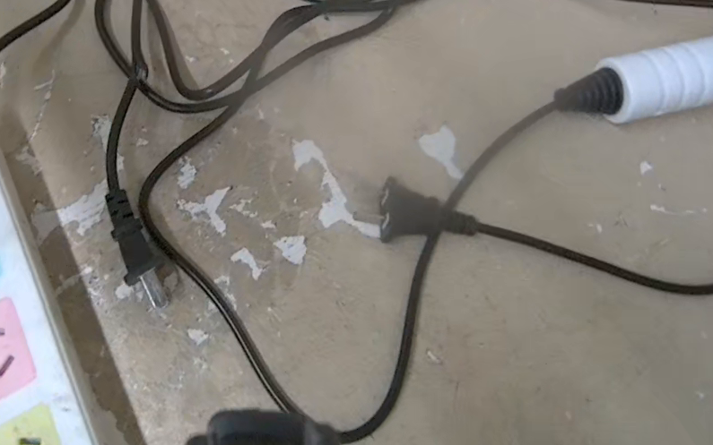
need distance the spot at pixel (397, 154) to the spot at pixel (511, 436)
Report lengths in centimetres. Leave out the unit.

13.1

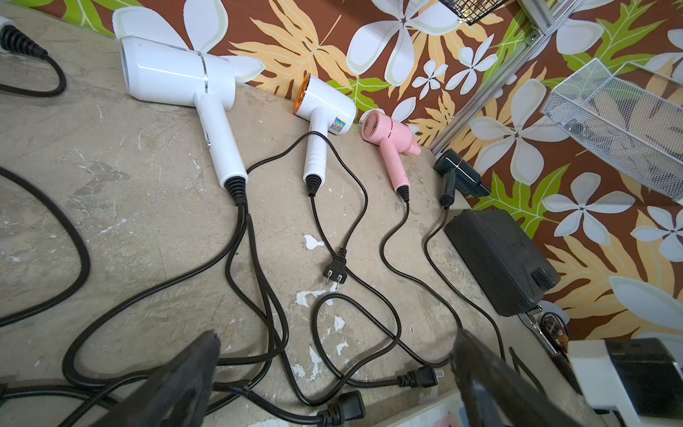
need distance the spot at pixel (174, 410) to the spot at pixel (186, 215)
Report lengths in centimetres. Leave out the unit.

21.2

